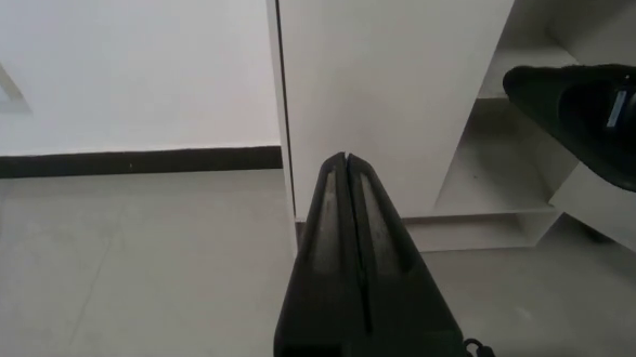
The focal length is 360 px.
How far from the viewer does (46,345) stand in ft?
1.80

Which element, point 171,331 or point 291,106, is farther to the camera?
point 171,331

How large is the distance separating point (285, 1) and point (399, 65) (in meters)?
0.13

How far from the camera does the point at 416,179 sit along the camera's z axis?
0.49 meters

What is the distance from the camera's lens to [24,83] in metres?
0.59

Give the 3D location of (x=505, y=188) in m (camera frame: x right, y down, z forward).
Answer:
(0.325, 0.018, 0.605)

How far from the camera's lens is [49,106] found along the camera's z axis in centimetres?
62.4

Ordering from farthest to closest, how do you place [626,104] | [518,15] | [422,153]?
[518,15]
[422,153]
[626,104]

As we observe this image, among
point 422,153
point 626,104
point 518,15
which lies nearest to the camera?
point 626,104

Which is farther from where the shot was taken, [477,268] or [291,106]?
[477,268]

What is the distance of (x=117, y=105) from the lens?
0.63m

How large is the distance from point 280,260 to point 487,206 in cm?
37.0

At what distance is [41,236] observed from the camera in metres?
0.66

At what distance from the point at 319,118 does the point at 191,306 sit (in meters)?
0.40

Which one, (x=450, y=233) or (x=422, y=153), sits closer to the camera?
(x=422, y=153)

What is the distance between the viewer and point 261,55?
58.2 cm

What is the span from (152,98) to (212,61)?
139 mm

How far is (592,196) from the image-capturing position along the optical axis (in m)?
0.51

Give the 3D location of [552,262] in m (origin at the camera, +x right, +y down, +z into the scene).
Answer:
(0.440, 0.158, 0.652)

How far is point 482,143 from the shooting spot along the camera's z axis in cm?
65.7

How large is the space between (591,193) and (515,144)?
0.558ft

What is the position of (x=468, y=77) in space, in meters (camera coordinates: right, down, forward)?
(0.162, -0.109, 0.377)

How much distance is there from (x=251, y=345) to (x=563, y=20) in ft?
2.32
